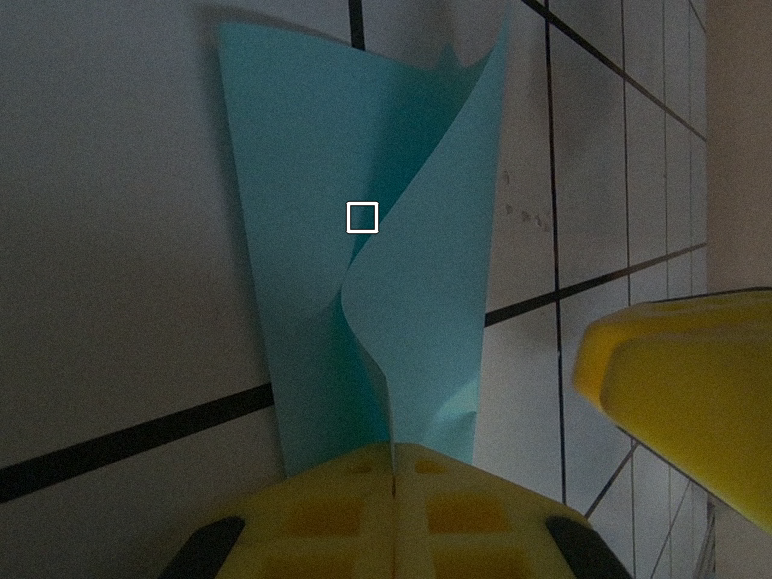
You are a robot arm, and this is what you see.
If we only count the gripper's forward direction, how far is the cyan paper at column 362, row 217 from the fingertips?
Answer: The remaining forward travel before the fingers are even with the cyan paper at column 362, row 217 is 22 mm.
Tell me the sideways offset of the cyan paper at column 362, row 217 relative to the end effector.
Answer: The left-right offset of the cyan paper at column 362, row 217 with respect to the end effector is 6 mm to the left.
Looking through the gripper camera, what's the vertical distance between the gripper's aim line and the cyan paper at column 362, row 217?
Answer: In the eye-in-hand camera, the up/down gap between the gripper's aim and the cyan paper at column 362, row 217 is 44 mm up.
